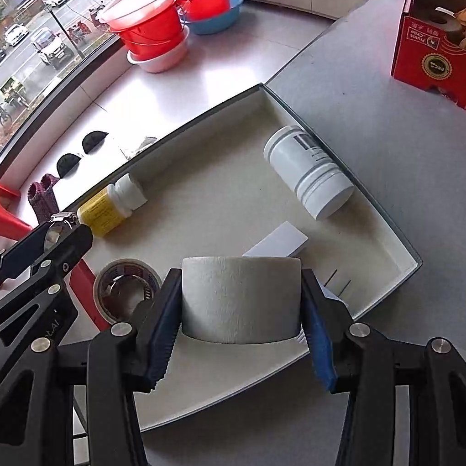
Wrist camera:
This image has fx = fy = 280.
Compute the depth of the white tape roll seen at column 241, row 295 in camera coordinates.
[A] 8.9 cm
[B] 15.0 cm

A

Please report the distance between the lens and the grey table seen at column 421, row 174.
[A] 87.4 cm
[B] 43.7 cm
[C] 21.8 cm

C

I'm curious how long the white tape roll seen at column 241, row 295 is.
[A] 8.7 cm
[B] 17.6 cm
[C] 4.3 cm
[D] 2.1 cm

C

